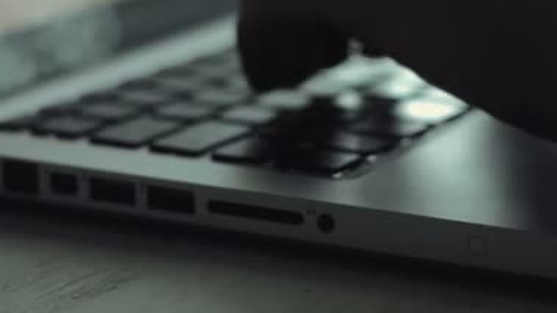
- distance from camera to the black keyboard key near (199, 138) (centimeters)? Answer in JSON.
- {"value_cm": 44.4}
